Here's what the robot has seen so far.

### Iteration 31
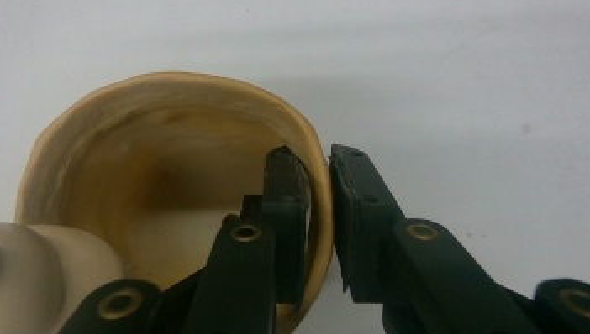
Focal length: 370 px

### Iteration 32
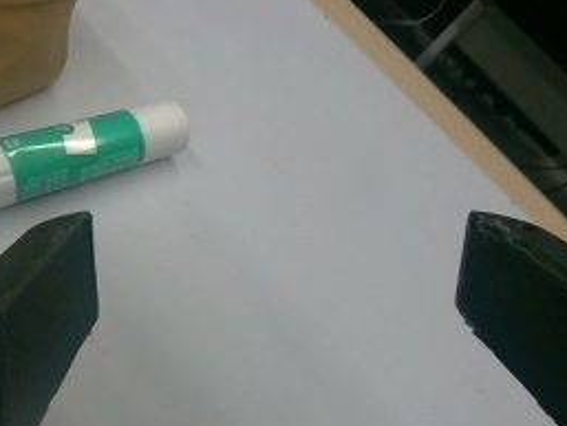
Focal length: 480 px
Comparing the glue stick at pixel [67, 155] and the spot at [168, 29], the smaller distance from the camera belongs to the glue stick at pixel [67, 155].
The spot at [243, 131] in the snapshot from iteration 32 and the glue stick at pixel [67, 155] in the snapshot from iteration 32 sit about 0.11 m from each other.
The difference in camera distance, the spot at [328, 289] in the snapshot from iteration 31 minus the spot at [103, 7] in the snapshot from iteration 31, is -0.04 m.
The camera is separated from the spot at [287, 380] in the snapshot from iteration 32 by 0.20 m.
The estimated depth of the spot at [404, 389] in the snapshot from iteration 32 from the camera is 0.23 m.
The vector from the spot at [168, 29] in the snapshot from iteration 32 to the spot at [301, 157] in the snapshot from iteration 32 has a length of 0.11 m.
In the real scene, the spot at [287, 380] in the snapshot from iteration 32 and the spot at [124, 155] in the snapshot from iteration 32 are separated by 0.12 m, point to point.
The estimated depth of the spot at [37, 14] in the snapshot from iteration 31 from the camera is 0.19 m.
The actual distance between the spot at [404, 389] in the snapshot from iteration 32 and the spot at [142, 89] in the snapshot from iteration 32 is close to 0.20 m.
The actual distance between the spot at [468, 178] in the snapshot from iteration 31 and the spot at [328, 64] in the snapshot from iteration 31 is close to 0.08 m.
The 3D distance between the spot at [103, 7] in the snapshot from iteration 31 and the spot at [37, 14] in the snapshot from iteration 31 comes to 0.04 m.
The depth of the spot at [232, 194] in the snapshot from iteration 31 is 0.15 m.
